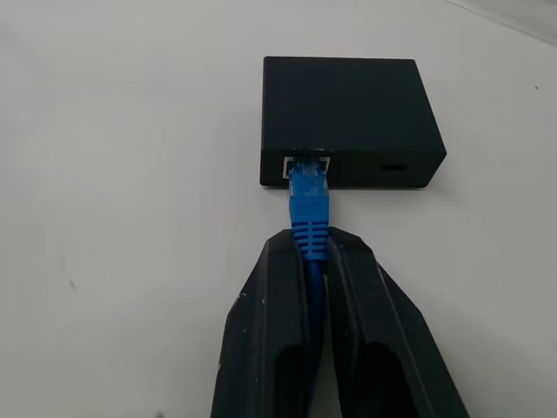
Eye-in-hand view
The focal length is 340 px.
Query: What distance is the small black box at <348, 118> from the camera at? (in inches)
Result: 4.0 inches.
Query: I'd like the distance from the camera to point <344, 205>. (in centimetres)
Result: 11.5 centimetres.
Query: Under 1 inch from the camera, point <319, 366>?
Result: No.
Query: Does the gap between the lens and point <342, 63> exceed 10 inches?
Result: No.
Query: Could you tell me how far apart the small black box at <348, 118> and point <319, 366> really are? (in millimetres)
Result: 69 millimetres.
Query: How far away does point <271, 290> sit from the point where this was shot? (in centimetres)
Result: 6.5 centimetres.
